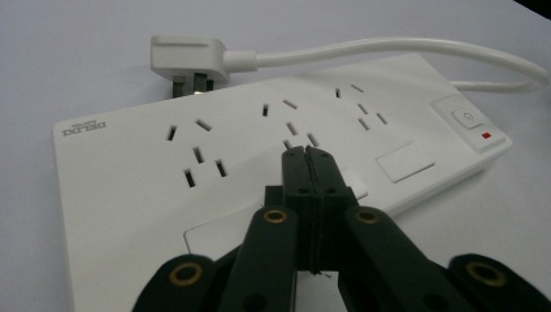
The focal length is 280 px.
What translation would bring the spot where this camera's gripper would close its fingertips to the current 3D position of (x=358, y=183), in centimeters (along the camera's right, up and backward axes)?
(2.5, -0.4, -0.7)

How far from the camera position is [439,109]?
160mm

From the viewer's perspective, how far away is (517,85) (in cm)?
17.4

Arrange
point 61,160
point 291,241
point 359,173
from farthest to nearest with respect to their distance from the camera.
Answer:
1. point 359,173
2. point 61,160
3. point 291,241

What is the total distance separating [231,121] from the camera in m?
0.127

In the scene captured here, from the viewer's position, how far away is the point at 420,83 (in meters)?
0.173

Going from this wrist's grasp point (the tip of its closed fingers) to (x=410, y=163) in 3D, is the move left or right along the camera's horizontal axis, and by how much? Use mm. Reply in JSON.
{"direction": "right", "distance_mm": 54}

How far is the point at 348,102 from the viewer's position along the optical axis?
0.490 feet

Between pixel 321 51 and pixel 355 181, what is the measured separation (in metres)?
0.069

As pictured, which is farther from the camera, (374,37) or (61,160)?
(374,37)

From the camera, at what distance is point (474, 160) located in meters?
0.143

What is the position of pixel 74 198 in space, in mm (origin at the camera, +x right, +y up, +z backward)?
(-68, -14, -95)

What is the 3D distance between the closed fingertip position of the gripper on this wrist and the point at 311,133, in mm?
27

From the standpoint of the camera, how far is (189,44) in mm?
135

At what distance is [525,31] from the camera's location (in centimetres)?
31.1

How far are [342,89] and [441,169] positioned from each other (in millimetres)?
64

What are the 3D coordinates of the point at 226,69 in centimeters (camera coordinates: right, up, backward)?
(-2.6, 4.5, -14.7)

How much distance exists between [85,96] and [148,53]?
0.160ft

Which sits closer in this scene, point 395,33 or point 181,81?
point 181,81

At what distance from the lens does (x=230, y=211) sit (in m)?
0.103

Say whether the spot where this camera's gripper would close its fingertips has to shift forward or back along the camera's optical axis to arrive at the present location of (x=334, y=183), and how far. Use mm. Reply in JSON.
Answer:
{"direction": "back", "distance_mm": 31}

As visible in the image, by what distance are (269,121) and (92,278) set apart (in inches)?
3.46

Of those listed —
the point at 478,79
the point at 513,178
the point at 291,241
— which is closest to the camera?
the point at 291,241

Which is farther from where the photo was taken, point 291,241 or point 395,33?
point 395,33

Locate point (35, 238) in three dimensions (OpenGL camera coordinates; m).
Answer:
(-0.093, -0.032, -0.108)

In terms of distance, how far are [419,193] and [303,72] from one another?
4.46 inches

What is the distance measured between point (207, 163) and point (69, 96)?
3.80 inches
